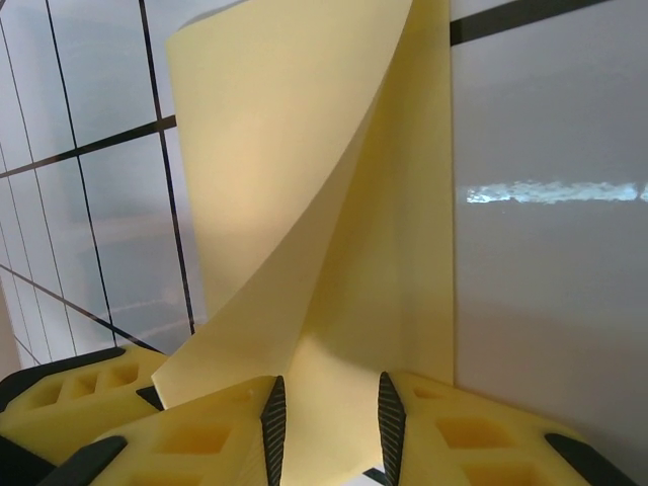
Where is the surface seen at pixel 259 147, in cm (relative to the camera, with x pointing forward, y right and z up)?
(10.9, -1.7, 2.7)

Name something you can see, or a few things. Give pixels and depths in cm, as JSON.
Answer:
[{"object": "paper", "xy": [294, 152], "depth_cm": 10.0}]

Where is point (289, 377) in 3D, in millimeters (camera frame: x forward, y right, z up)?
(116, -10, -38)

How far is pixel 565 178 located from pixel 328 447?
92 millimetres

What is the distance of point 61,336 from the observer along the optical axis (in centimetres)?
33.1

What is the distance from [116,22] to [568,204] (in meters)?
0.167

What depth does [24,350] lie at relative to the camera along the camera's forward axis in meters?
0.495

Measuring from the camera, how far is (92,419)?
0.119 m

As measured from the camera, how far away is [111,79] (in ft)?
0.539

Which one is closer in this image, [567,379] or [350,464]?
[567,379]

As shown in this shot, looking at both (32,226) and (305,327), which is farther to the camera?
(32,226)

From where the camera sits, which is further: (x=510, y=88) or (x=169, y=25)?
(x=169, y=25)

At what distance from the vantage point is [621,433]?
0.207 ft

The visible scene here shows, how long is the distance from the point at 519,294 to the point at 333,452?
7.2 cm

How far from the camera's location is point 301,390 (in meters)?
0.115

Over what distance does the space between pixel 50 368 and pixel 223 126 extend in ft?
0.327

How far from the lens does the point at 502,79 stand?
0.212 feet

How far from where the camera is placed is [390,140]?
81 mm
